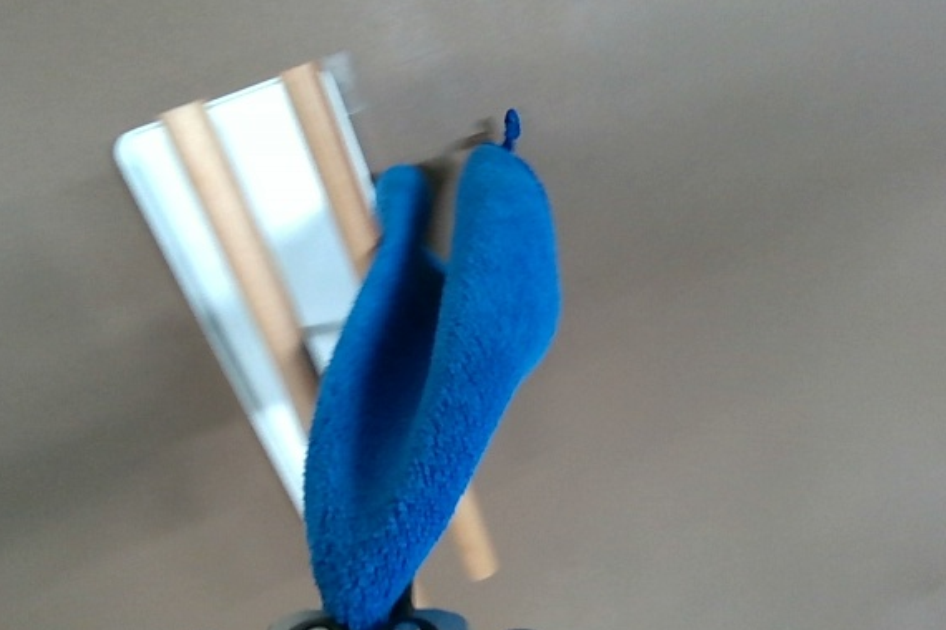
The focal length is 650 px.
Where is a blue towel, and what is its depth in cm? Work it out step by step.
Pixel: (438, 344)
Endpoints: (336, 350), (511, 398)
Apparent size = √((511 - 336)² + (398 - 350)²) = 181 px
True size ≈ 4.9 cm
Distance from the camera = focal length · true size / apparent size = 650 · 4.9 / 181 = 17.6 cm
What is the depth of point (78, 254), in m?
0.301
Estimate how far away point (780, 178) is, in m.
0.421
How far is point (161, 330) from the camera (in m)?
0.323
